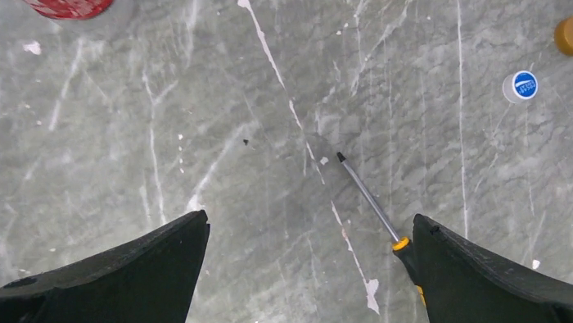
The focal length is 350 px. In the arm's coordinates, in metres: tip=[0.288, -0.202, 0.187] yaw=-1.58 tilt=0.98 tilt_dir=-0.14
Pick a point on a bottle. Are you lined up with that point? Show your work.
Bottle: at (89, 5)
Spot straight below the gripper: (280, 214)
Gap right in the image ≈ -0.148 m
Gap up in the image ≈ 0.153 m
Image right, in the arm's axes = (cos(yaw), sin(yaw)) = (cos(-1.58), sin(-1.58)) = (-0.009, -1.000)
Image up, in the arm's axes = (-sin(yaw), cos(yaw)) = (1.000, -0.009)
Move = gap right · image right + gap up · image up = -0.148 · (-0.009, -1.000) + 0.153 · (1.000, -0.009) = (0.154, 0.147) m
New position = tip + move = (0.288, -0.202) + (0.154, 0.147) = (0.442, -0.055) m
Distance to move = √(0.154² + 0.147²) = 0.213 m
Lined up (within 0.02 m)? 0.213 ≥ 0.02, so no
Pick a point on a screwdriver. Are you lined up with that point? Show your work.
Screwdriver: at (403, 250)
Spot straight below the gripper: (280, 214)
Gap right in the image ≈ 0.109 m
Gap up in the image ≈ -0.031 m
Image right, in the arm's axes = (cos(yaw), sin(yaw)) = (cos(-1.58), sin(-1.58)) = (-0.009, -1.000)
Image up, in the arm's axes = (-sin(yaw), cos(yaw)) = (1.000, -0.009)
Move = gap right · image right + gap up · image up = 0.109 · (-0.009, -1.000) + (-0.031) · (1.000, -0.009) = (-0.032, -0.109) m
New position = tip + move = (0.288, -0.202) + (-0.032, -0.109) = (0.256, -0.311) m
Distance to move = √((-0.032)² + (-0.109)²) = 0.114 m
Lined up (within 0.02 m)? 0.114 ≥ 0.02, so no
